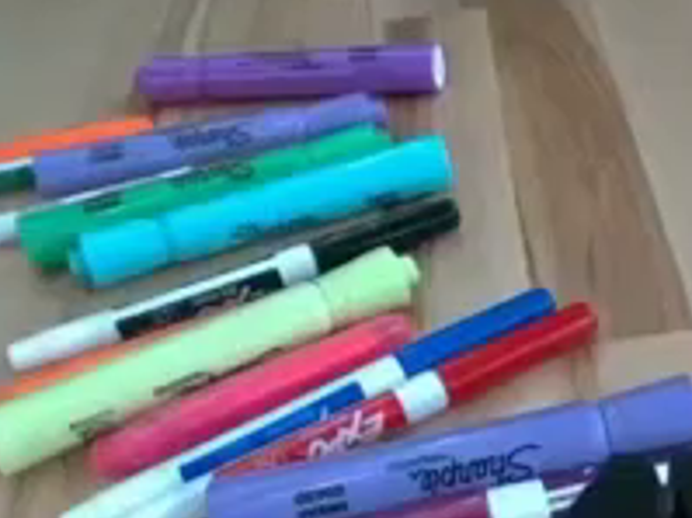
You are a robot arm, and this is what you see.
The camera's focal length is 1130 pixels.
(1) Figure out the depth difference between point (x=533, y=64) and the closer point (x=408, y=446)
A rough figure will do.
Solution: 180 mm.
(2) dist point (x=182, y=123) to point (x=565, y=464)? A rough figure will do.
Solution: 252 mm.
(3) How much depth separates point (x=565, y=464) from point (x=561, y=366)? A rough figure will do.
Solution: 44 mm.
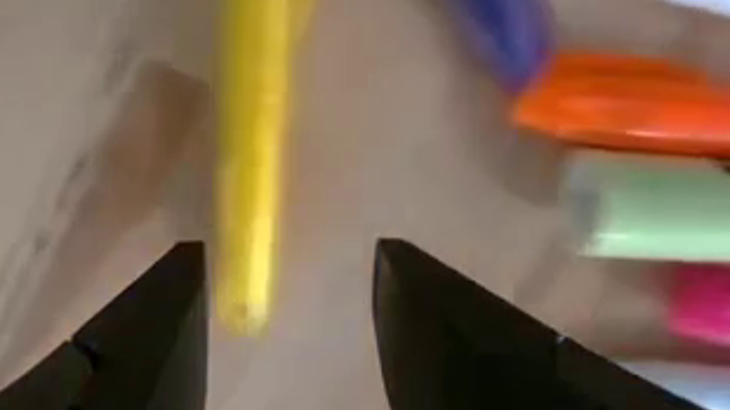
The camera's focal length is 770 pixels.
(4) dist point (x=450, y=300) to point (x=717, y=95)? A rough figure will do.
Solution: 81 mm.
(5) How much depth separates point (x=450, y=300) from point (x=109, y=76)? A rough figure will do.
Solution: 47 mm.
